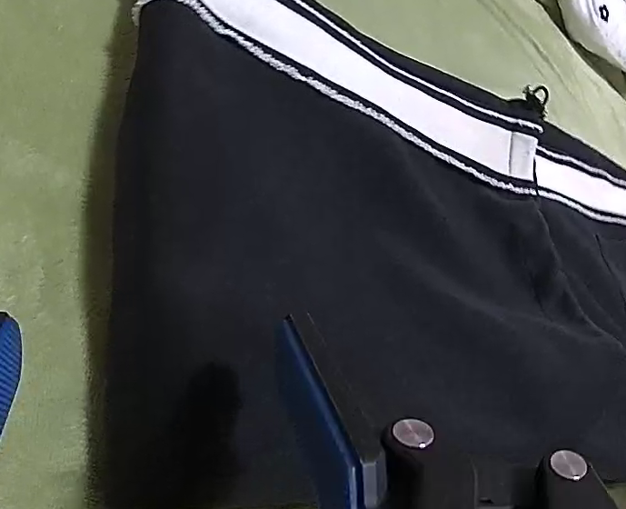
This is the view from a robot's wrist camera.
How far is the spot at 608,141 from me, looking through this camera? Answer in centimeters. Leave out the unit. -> 64.0
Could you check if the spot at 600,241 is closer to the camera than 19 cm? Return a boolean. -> false
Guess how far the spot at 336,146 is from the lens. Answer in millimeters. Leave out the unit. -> 248
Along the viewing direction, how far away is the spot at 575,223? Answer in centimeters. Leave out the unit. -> 39.6
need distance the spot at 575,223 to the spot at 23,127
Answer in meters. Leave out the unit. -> 0.378
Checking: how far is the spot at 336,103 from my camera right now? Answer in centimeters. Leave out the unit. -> 25.6
